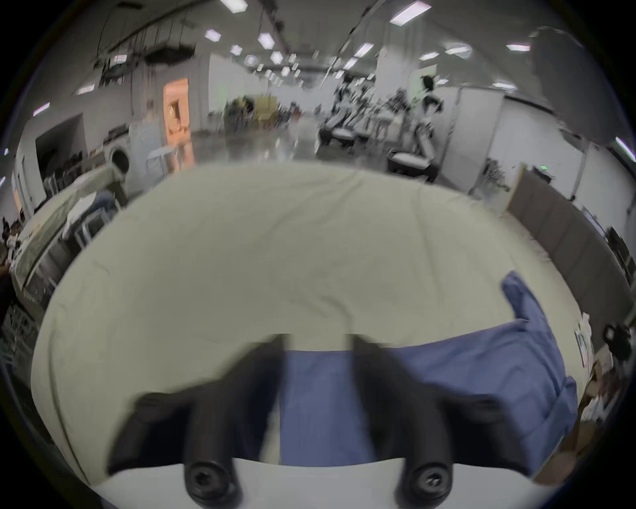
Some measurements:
### What's the depth of the spot at pixel (365,133) in this frame?
[a] 4.0 metres [b] 7.5 metres
[a] 4.0 metres

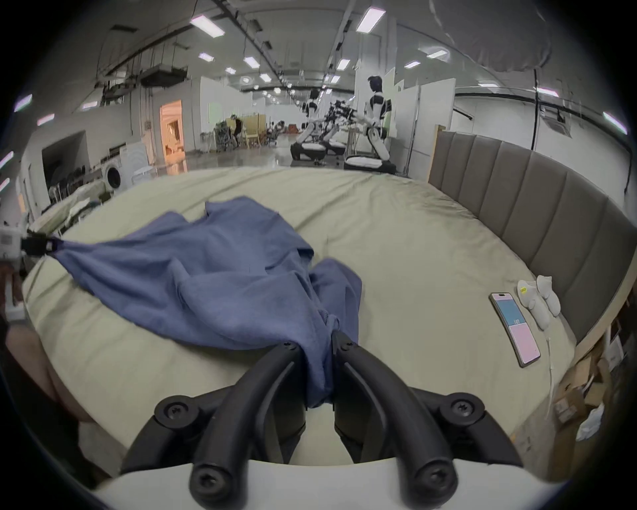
### What's the depth of the spot at pixel (314,146) in this frame?
[a] 6.0 metres [b] 3.4 metres
[b] 3.4 metres

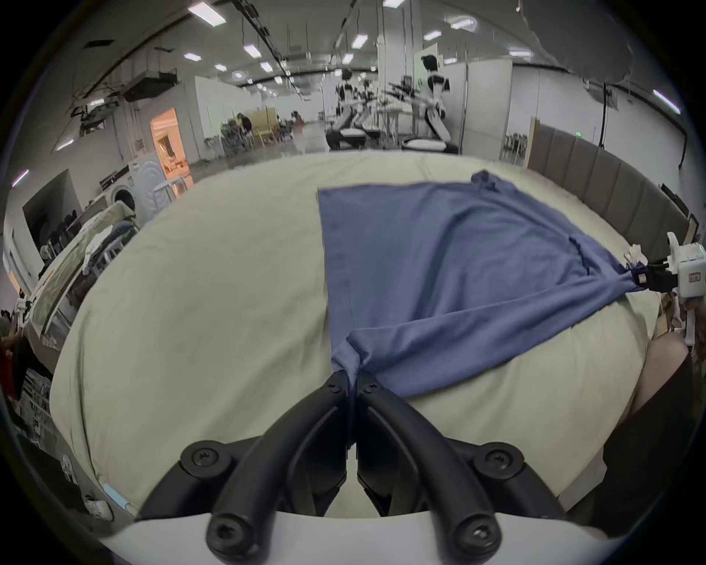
### What's the depth of the spot at pixel (419,150) in this frame?
[a] 2.1 metres [b] 4.4 metres [c] 1.0 metres [d] 0.5 metres
[a] 2.1 metres

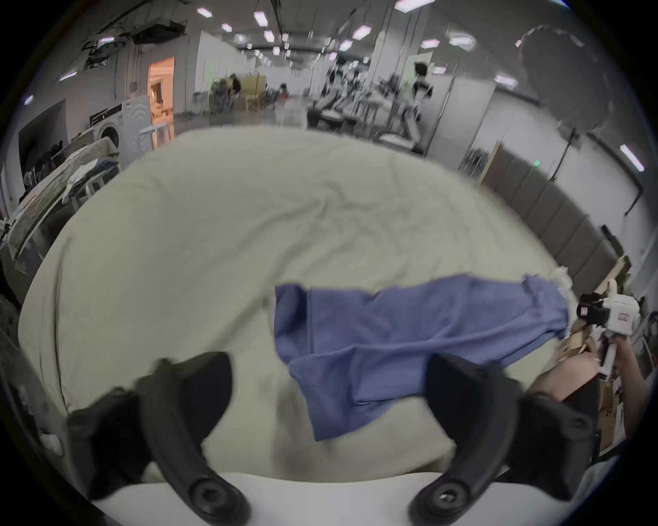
### What's the depth of the spot at pixel (428,235) in this frame?
[a] 0.5 metres [b] 0.4 metres
[b] 0.4 metres

